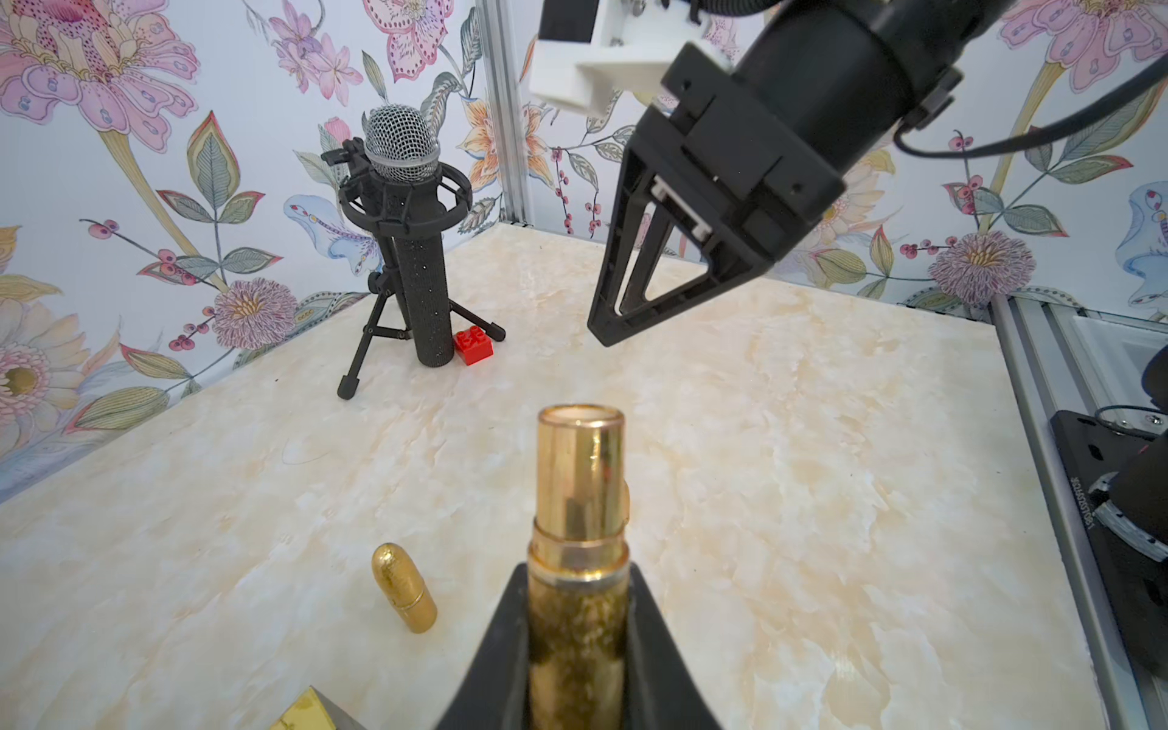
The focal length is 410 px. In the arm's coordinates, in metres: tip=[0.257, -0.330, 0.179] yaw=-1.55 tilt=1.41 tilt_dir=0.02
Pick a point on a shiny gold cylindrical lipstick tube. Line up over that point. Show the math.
Shiny gold cylindrical lipstick tube: at (579, 570)
Going straight down, the gripper lands at: (579, 587)
Gap right in the image ≈ 0.001 m
Gap up in the image ≈ -0.010 m (measured in the arm's xy plane; from this camera angle, the point appears above the landing spot)
Image right, in the arm's axes = (cos(yaw), sin(yaw)) = (cos(-1.55), sin(-1.55)) = (0.021, -1.000)
Image up, in the arm's axes = (-sin(yaw), cos(yaw)) = (1.000, 0.021)
Move = gap right · image right + gap up · image up = 0.001 · (0.021, -1.000) + (-0.010) · (1.000, 0.021) = (-0.010, -0.001) m
New position = tip + move = (0.257, -0.330) + (-0.010, -0.001) = (0.247, -0.331) m
Length of the move = √((-0.010)² + (-0.001)²) = 0.010 m
Already lined up (within 0.02 m)? 0.010 < 0.02, so yes
